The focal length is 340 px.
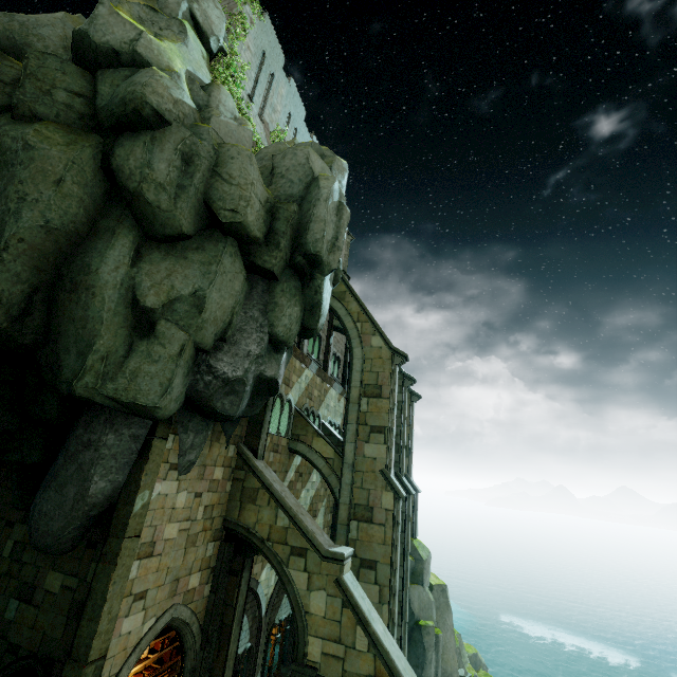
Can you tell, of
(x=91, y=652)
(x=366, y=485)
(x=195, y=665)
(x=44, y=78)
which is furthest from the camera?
(x=366, y=485)

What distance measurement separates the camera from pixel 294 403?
17406mm

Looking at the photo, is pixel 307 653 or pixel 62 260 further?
pixel 307 653

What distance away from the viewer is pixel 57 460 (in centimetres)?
873

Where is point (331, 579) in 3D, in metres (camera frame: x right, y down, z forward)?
(-0.21, 7.30, 10.27)

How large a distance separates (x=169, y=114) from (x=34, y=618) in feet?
43.5

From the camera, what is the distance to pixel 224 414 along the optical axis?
1027cm

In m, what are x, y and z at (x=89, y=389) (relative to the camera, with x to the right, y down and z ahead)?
(-5.96, 1.23, 8.09)

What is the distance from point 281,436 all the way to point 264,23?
2100 centimetres

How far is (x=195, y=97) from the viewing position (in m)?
11.1

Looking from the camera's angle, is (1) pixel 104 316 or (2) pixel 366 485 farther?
(2) pixel 366 485

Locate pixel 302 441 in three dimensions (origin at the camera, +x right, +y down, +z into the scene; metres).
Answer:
(-1.79, 5.05, 16.56)

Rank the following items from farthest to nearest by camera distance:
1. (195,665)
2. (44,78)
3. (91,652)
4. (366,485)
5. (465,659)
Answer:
(465,659) > (366,485) > (195,665) > (44,78) > (91,652)

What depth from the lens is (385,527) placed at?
14.1m

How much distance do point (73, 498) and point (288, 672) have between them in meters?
14.7

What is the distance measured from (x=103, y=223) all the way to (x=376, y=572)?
606 inches

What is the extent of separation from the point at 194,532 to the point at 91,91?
43.2ft

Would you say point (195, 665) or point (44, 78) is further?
point (195, 665)

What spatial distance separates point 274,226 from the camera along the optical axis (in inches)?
438

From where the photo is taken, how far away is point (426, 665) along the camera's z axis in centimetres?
1688

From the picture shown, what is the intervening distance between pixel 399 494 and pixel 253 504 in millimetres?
6122

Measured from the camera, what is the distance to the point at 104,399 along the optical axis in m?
8.30

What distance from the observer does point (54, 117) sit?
896cm
